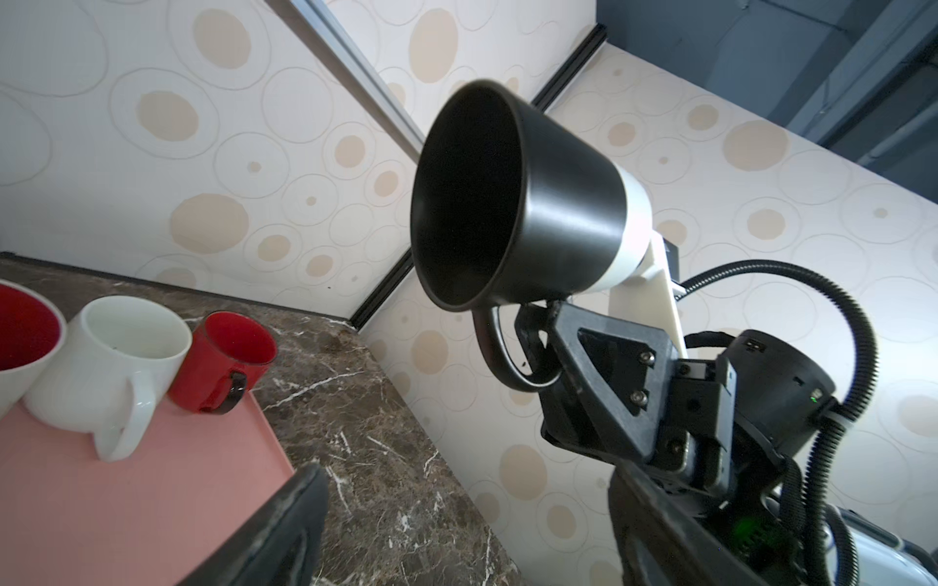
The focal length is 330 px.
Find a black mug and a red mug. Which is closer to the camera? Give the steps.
Black mug: at (532, 216), depth: about 11.2 cm
Red mug: at (232, 369), depth: about 36.4 cm
Depths: 11.2 < 36.4
Answer: black mug
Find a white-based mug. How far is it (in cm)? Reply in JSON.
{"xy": [102, 385], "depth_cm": 27.6}
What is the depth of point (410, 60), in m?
0.55
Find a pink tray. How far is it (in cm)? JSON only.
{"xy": [128, 521], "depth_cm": 27.2}
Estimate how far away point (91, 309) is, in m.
0.29
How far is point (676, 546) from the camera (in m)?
0.07
